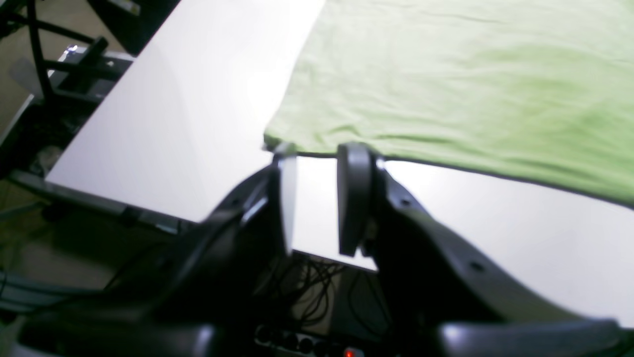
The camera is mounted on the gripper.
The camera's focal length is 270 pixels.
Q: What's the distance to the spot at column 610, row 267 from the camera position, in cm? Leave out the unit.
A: 18.6
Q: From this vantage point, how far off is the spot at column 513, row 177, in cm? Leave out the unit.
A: 22.0
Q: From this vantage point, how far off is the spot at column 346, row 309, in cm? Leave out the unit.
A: 83.2
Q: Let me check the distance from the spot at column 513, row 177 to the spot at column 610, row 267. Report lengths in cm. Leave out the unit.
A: 8.6
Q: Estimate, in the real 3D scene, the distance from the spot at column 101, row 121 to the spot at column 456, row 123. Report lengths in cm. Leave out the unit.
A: 36.4
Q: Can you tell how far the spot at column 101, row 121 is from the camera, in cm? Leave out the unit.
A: 28.8
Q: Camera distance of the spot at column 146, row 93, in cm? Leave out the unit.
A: 30.0
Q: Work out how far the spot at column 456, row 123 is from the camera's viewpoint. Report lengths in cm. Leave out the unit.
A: 24.6
